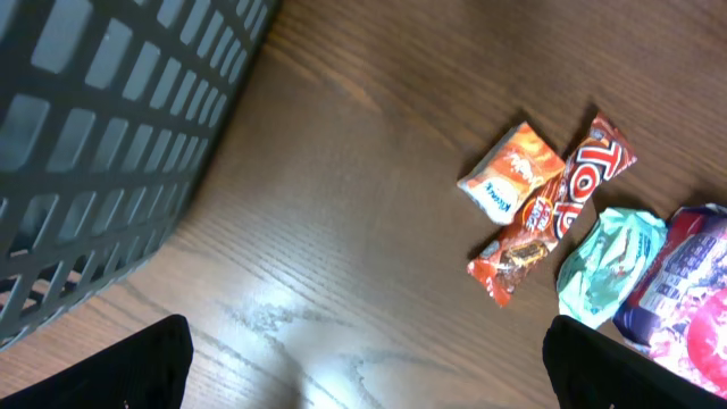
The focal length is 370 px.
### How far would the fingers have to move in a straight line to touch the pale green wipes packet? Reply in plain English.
Close to 29.1 centimeters.

